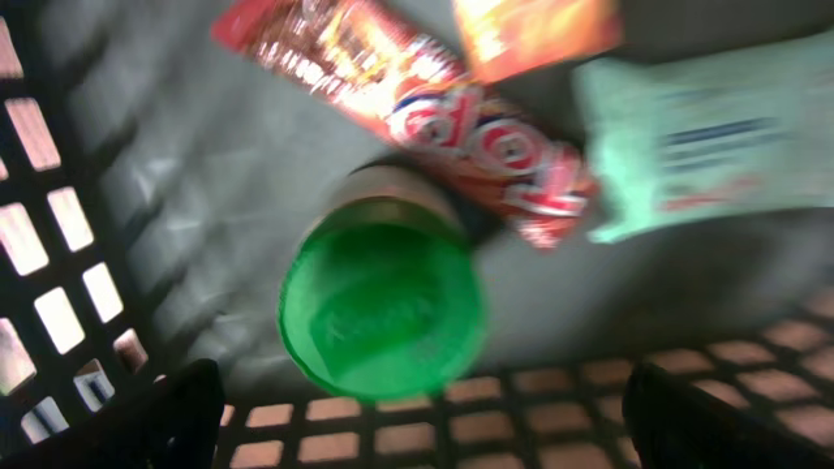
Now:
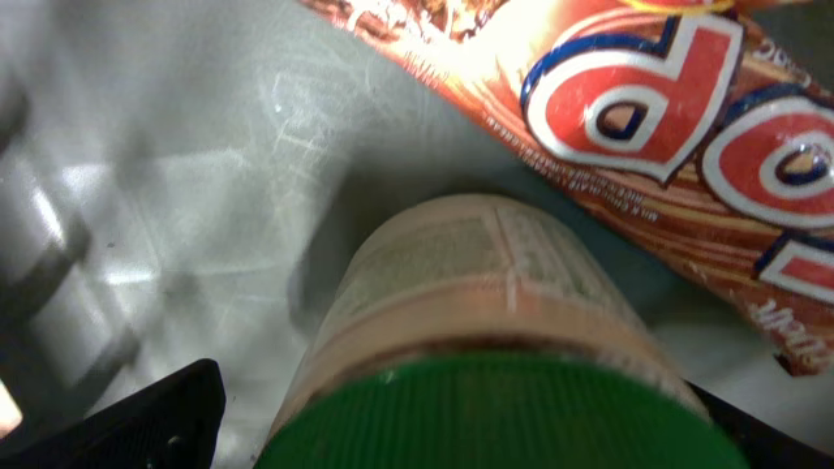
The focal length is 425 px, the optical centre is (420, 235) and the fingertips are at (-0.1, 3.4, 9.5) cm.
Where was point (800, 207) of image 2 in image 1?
[515, 166]
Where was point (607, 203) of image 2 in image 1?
[440, 169]
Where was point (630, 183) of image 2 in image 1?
[445, 158]
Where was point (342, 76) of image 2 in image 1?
[307, 115]
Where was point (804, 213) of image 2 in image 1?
[517, 168]
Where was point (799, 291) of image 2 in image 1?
[521, 205]
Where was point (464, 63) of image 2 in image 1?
[364, 106]
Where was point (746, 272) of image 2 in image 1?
[498, 197]
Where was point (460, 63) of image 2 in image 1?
[362, 106]
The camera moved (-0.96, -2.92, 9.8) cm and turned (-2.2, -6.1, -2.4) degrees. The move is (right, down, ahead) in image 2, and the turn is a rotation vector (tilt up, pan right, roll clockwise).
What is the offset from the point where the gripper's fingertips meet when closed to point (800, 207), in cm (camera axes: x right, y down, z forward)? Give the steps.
In image 1: (515, 166)
Lens distortion: small
Corrected for the turn = (515, 166) rotated by (2.2, 6.1, 2.4) degrees = (568, 152)
Shift in x = 568 − 800 = -232 px
Pixels from centre = 568 − 420 = 148 px
Depth = (focal length × move right − pixels from centre × move ahead) / shift = (425 × (-0.96) − 148 × 9.8) / (-232) = (-408 − 1450.4) / (-232) = -1858.4 / (-232) = 8.0 cm
Right of the camera = (x − centre x) × depth / focal length = (800 − 420) × 8.0 / 425 = 7.2 cm
Down from the camera = (y − centre y) × depth / focal length = (207 − 235) × 8.0 / 425 = -0.5 cm
From the fingertips = (right, down, depth) − fingertips = (7.2, -0.5, 8.0) − (-0.1, 3.4, 9.5) = (7.3, -3.9, -1.5) cm
Is that point where the fingertips would close? no
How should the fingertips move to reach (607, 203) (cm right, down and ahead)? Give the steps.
In image 1: (440, 169)
Lens distortion: small
Corrected for the turn = (440, 169) rotated by (2.2, 6.1, 2.4) degrees = (489, 153)
Shift in x = 489 − 607 = -118 px
Pixels from centre = 489 − 420 = 69 px
Depth = (focal length × move right − pixels from centre × move ahead) / shift = (425 × (-0.96) − 69 × 9.8) / (-118) = (-408 − 676.2) / (-118) = -1084.2 / (-118) = 9.2 cm
Right of the camera = (x − centre x) × depth / focal length = (607 − 420) × 9.2 / 425 = 4.0 cm
Down from the camera = (y − centre y) × depth / focal length = (203 − 235) × 9.2 / 425 = -0.7 cm
From the fingertips = (right, down, depth) − fingertips = (4.0, -0.7, 9.2) − (-0.1, 3.4, 9.5) = (4.1, -4.1, -0.3) cm
Is that point where the fingertips would close? no
